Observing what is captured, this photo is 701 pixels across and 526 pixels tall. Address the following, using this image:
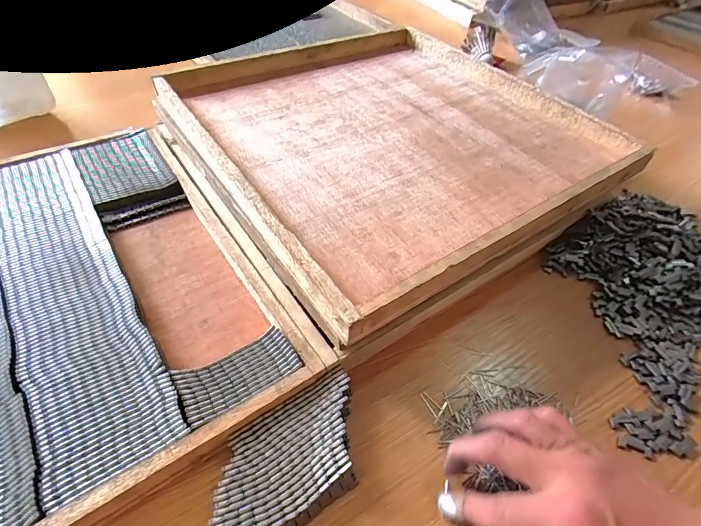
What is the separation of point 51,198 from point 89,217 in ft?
0.18

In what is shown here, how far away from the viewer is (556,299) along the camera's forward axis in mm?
379

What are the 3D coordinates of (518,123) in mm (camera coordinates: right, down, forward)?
(201, -167, 465)

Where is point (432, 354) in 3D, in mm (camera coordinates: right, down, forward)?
(70, 78, 330)

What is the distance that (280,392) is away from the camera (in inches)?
10.57

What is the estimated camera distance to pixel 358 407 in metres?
0.29

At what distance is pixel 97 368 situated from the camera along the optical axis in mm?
275

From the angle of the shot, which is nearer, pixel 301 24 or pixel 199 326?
pixel 199 326

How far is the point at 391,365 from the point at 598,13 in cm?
119.6

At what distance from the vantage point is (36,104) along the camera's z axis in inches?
19.56

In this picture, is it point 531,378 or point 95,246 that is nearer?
point 531,378

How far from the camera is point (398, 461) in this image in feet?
0.88

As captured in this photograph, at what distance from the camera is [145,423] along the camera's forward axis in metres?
0.25

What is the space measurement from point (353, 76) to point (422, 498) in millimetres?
492

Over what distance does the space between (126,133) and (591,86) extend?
549mm

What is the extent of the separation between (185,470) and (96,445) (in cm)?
5.7

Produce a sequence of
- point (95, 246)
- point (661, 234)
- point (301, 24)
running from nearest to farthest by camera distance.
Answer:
point (95, 246)
point (661, 234)
point (301, 24)

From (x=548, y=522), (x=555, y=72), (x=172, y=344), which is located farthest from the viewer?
(x=555, y=72)

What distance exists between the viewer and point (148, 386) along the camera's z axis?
0.27 meters

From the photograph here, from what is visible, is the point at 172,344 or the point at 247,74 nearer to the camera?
the point at 172,344

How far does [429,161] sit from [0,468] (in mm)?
405

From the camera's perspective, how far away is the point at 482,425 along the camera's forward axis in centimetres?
25.0

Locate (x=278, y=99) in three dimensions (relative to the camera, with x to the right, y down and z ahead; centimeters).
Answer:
(-8.7, -19.7, 46.7)
